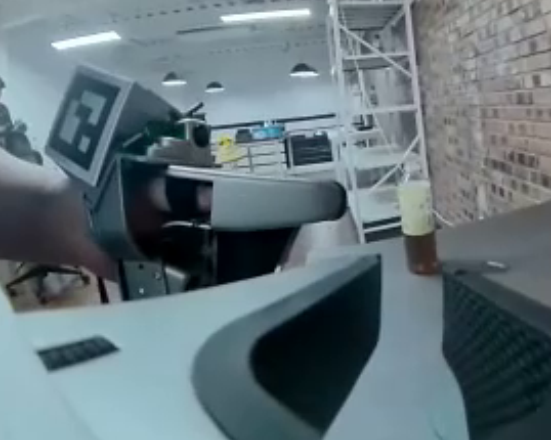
From the camera's viewpoint, the farther of the spot at pixel (513,93) and the spot at pixel (209,72) is the spot at pixel (209,72).
From the camera's viewpoint, the farther of the spot at pixel (199,27) and the spot at pixel (312,183) is the spot at pixel (199,27).
From the camera's viewpoint, the farther of the spot at pixel (341,5) and the spot at pixel (545,285) is the spot at pixel (341,5).
Measured from the camera, the spot at pixel (263,117) is 492 cm away.
